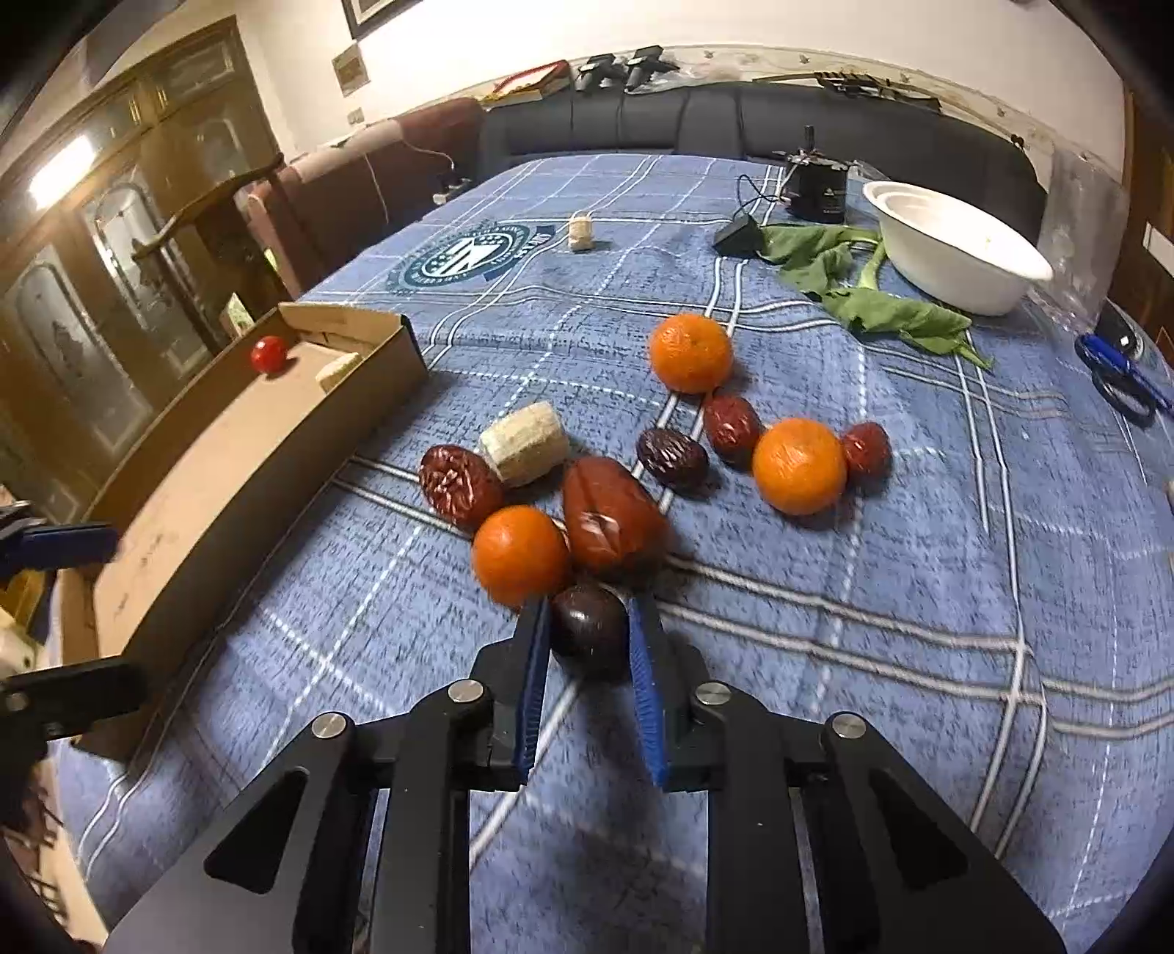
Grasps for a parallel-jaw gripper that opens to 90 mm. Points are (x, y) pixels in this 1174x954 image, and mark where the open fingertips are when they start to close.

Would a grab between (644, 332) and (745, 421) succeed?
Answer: No

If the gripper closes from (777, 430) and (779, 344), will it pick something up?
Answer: No

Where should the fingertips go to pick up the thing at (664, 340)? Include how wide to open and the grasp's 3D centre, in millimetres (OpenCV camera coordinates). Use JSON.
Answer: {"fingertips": [[629, 352], [757, 385]], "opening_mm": 60, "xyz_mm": [46, -52, 185]}

